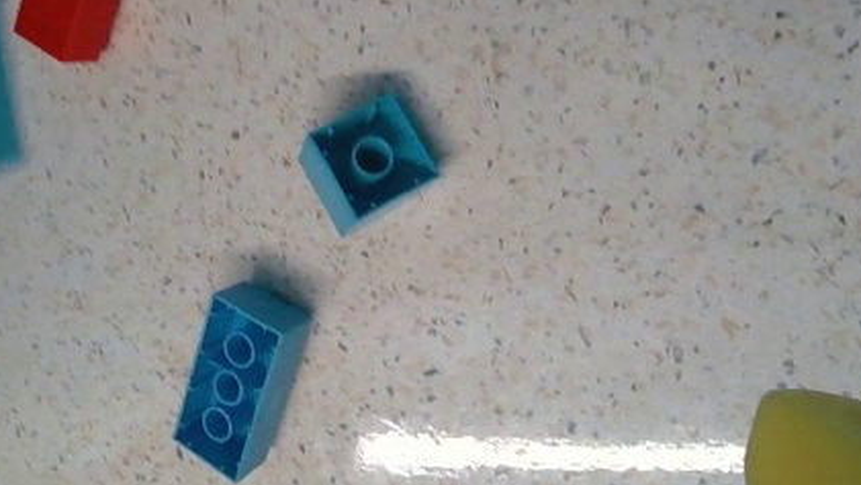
you're the gripper. is the square blue lego near 371,162 less than 8 cm from your fingertips?
No
Estimate the distance from the fingertips to the long blue lego near 240,379. Give it in centimetres.
20.0 cm
